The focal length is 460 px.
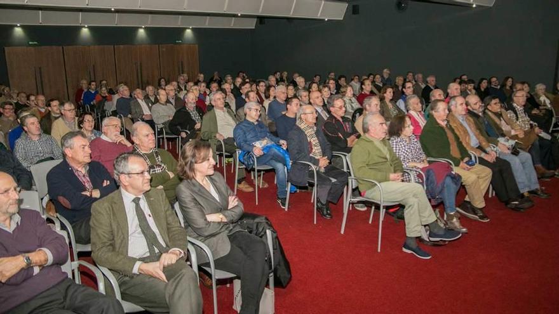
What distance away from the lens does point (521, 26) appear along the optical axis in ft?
36.0

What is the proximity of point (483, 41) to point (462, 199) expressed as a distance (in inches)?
294

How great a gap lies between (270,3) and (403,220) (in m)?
8.13

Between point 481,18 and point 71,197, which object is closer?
point 71,197

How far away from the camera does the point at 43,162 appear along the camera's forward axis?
13.2 ft

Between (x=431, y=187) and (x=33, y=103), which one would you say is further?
(x=33, y=103)

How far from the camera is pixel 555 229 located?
470 cm

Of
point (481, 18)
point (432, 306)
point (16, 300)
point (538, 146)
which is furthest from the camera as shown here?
point (481, 18)

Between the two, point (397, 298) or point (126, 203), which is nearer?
point (126, 203)

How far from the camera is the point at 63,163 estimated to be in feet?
11.8

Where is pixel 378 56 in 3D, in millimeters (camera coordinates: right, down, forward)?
(3059, -3108, 14016)

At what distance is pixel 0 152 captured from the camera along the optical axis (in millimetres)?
4332

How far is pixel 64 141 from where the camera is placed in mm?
3584

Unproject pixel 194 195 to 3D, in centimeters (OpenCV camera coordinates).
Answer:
(-58, 26, 311)

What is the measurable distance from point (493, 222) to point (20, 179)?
4798 millimetres

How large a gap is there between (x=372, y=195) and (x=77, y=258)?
2.57 meters

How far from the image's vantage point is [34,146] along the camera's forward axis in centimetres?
478

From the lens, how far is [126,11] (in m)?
13.8

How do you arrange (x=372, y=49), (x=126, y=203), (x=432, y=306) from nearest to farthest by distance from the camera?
(x=126, y=203), (x=432, y=306), (x=372, y=49)

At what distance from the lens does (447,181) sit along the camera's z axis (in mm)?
4570

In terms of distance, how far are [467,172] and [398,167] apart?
0.92m

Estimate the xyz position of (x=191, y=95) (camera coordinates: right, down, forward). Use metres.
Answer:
(-1.38, -0.97, 7.17)

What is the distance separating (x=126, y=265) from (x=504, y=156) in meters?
4.67
